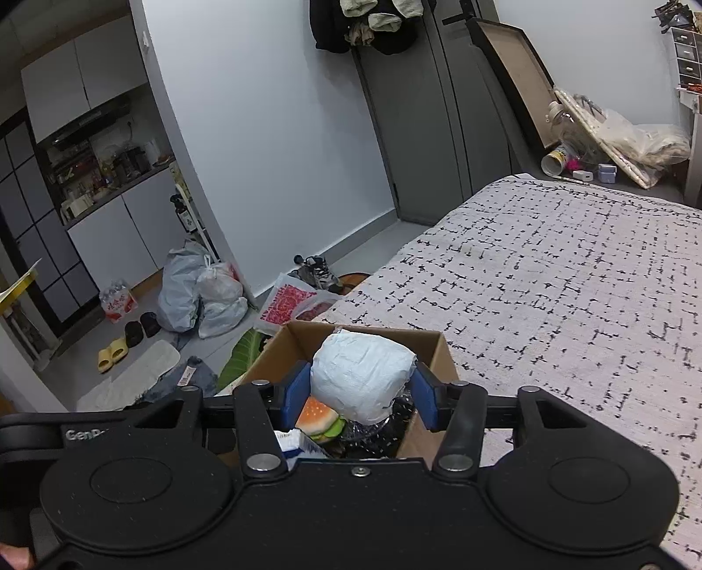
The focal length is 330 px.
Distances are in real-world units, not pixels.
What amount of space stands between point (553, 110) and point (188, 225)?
1525 millimetres

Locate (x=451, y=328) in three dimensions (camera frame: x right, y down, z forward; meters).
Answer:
(0.104, 0.045, 0.364)

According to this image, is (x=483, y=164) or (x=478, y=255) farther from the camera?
(x=483, y=164)

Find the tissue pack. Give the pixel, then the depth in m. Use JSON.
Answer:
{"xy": [292, 441], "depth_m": 0.213}

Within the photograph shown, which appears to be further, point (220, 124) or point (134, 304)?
point (134, 304)

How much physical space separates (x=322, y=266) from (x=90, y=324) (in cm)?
206.2

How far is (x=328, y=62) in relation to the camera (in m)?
1.245

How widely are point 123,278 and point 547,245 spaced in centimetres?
247.9

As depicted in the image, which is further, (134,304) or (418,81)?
(134,304)

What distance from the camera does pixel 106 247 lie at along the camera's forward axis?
5.798 ft

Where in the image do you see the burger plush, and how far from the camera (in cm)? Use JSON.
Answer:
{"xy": [318, 419], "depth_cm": 25.6}

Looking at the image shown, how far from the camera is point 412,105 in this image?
1298mm

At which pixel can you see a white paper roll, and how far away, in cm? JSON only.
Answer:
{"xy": [362, 377], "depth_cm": 12.3}

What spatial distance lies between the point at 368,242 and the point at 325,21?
1098 millimetres

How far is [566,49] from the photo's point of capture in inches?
27.00

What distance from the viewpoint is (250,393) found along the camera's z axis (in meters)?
0.089

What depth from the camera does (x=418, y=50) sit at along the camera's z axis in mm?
1085

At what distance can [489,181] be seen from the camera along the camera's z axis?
49.21 inches

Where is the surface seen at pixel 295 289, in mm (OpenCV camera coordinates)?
(-245, 2, 1209)

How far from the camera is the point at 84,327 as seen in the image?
188.7 centimetres
